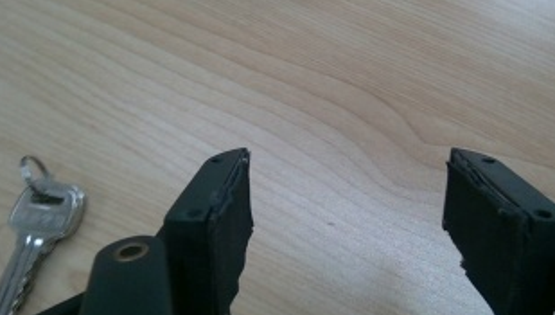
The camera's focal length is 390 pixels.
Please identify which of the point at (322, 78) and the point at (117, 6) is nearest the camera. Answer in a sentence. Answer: The point at (322, 78) is closer.
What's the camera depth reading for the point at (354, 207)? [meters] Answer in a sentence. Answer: It's roughly 0.163 meters from the lens.
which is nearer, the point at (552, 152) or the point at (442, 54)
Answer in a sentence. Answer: The point at (552, 152) is closer to the camera.
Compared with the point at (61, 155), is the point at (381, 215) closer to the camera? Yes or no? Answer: Yes.
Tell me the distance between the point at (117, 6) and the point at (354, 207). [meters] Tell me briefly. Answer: 0.177 meters or so.
